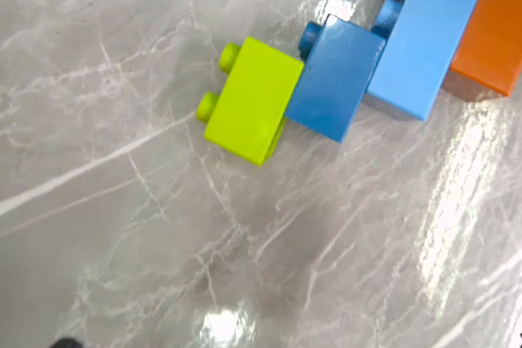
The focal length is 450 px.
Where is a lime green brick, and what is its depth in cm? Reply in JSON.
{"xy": [243, 114], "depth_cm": 13.3}
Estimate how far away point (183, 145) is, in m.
0.164
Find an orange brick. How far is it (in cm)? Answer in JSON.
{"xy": [513, 3], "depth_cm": 13.1}
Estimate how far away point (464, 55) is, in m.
0.132
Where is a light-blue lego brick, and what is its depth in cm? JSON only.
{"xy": [425, 22], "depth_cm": 13.1}
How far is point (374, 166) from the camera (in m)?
0.162
